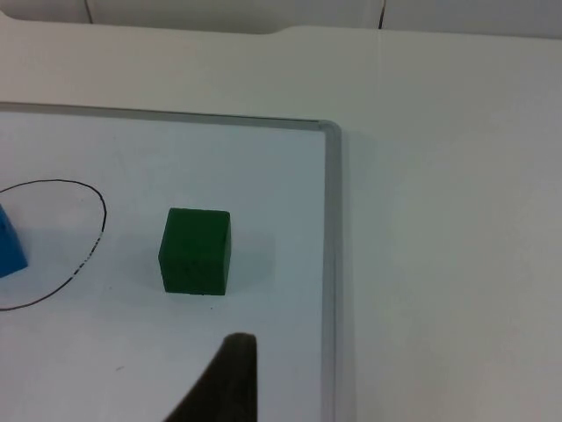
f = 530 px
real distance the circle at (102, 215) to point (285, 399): 237 millimeters
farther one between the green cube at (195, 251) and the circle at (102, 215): The circle
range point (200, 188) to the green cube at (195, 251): 127 millimeters
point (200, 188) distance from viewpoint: 512 millimeters
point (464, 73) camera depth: 652 millimeters
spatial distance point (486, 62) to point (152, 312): 509 millimeters
